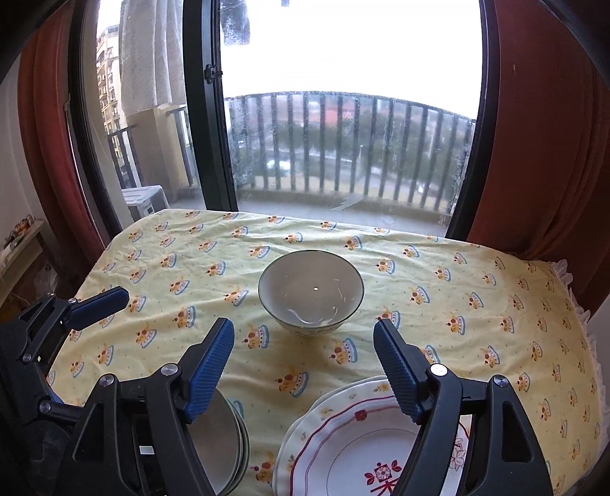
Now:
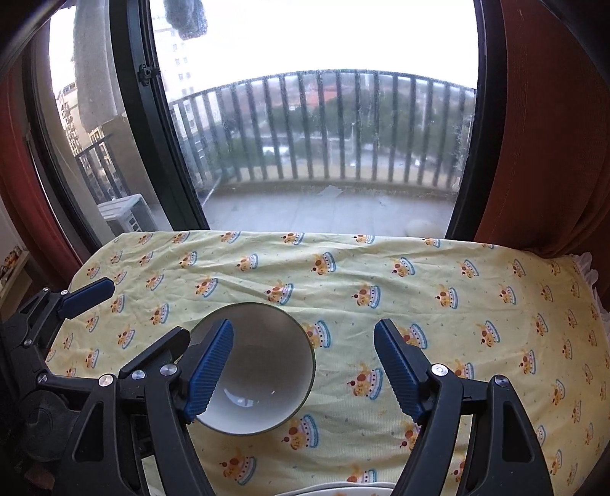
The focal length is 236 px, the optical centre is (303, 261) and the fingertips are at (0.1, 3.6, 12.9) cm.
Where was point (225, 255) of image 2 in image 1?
[273, 231]
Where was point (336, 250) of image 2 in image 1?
[362, 235]
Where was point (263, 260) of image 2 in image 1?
[306, 237]
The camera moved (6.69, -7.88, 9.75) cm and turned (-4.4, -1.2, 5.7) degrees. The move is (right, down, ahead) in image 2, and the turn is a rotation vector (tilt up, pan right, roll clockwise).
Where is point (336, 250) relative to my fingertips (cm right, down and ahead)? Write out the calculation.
Same point in image 1: (362, 235)
Lens distortion: small
Without the rotation = (362, 235) rotated by (4.4, 1.2, -5.7) degrees = (364, 210)
Disparity in y = 210 − 250 = -40 px
Pixels from centre = 210 − 261 = -51 px
Depth = (focal length × move down − pixels from centre × move ahead) ÷ disparity = (236 × (-7.88) − (-51) × 9.75) ÷ (-40) = (-1859.68 − (-497.25)) ÷ (-40) = -1362.43 ÷ (-40) = 34.1 cm
Right of the camera = (x − centre x) × depth ÷ focal length = (336 − 303) × 34.1 ÷ 236 = 4.8 cm
Down from the camera = (y − centre y) × depth ÷ focal length = (250 − 261) × 34.1 ÷ 236 = -1.6 cm
Offset = (right, down, depth) − fingertips = (4.8, -1.6, 34.1) − (0.1, 3.6, 12.9) = (4.7, -5.2, 21.2) cm
Between the fingers? no
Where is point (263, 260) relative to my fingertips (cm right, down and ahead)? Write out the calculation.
Same point in image 1: (306, 237)
Lens distortion: small
Without the rotation = (306, 237) rotated by (4.4, 1.2, -5.7) degrees = (308, 218)
Disparity in x = 308 − 263 = 45 px
Pixels from centre = 308 − 303 = 5 px
Depth = (focal length × move right − pixels from centre × move ahead) ÷ disparity = (236 × 6.69 − 5 × 9.75) ÷ 45 = (1578.84 − 48.75) ÷ 45 = 1530.09 ÷ 45 = 34.0 cm
Right of the camera ≈ -5.9 cm
Down from the camera ≈ -0.3 cm
Offset = (right, down, depth) − fingertips = (-5.9, -0.3, 34.0) − (0.1, 3.6, 12.9) = (-6.0, -3.9, 21.1) cm
Between the fingers? no
